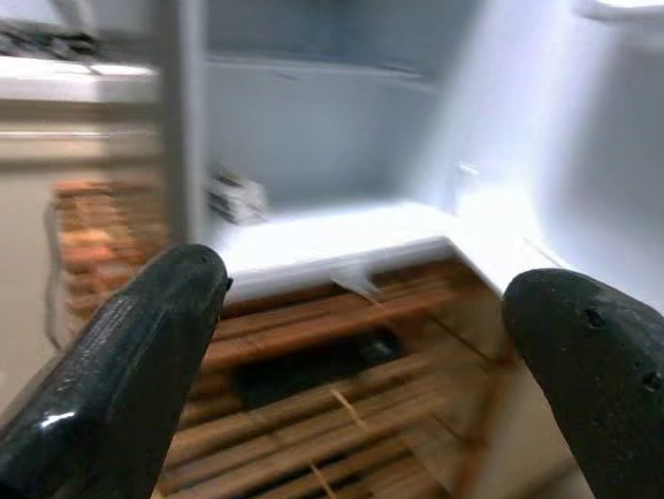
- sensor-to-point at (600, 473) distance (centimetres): 7.4
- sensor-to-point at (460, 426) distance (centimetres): 82.7
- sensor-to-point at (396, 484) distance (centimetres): 82.2
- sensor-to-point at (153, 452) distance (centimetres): 7.1
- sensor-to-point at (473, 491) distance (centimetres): 85.0
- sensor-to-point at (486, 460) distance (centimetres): 82.3
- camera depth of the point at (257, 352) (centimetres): 41.9
